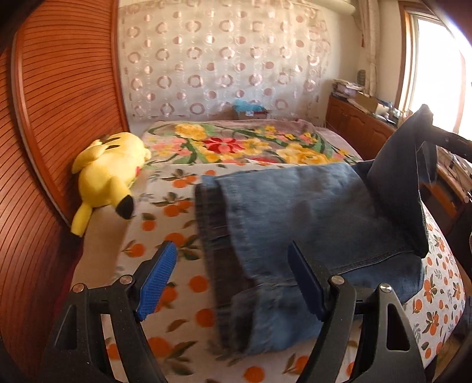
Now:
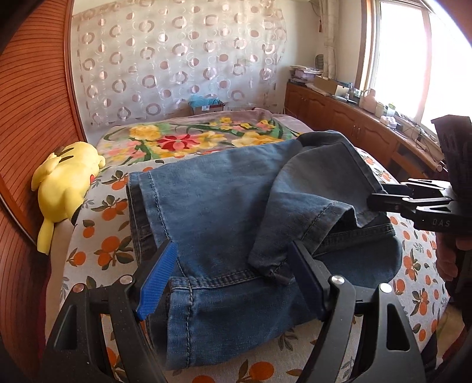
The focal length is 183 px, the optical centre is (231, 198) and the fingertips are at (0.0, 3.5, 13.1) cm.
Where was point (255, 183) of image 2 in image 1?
[319, 199]
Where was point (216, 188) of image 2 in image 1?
[286, 201]
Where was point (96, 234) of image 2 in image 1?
[156, 229]
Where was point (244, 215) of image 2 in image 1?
[310, 228]
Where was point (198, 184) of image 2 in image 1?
[272, 195]
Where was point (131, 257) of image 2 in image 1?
[197, 255]
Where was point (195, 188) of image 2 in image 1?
[269, 198]
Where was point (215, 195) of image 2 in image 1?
[286, 206]
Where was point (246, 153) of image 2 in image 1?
[310, 171]
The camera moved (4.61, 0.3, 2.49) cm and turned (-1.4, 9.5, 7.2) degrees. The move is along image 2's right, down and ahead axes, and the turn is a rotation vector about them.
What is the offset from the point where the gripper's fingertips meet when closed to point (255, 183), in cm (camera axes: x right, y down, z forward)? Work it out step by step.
Match in image 1: (319, 199)
Lens distortion: too large to triangulate
Estimated depth: about 19.4 cm
Right of the camera = (x - centre x) * depth / focal length = (255 - 231) * 19.4 / 183 = 2.5 cm
Down from the camera = (y - centre y) * depth / focal length = (183 - 198) * 19.4 / 183 = -1.6 cm
From the fingertips = (right, down, depth) - fingertips = (2.5, -1.6, 19.4) - (0.0, 3.5, 13.1) = (2.5, -5.1, 6.3) cm
Between the fingers? no
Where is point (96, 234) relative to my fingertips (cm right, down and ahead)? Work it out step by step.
Match in image 1: (156, 229)
Lens distortion: too large to triangulate
Estimated depth: about 18.6 cm
Right of the camera: about -17.7 cm
Down from the camera: about 4.8 cm
From the fingertips = (right, down, depth) - fingertips = (-17.7, 4.8, 18.6) - (0.0, 3.5, 13.1) = (-17.7, 1.3, 5.5) cm
Between the fingers? no
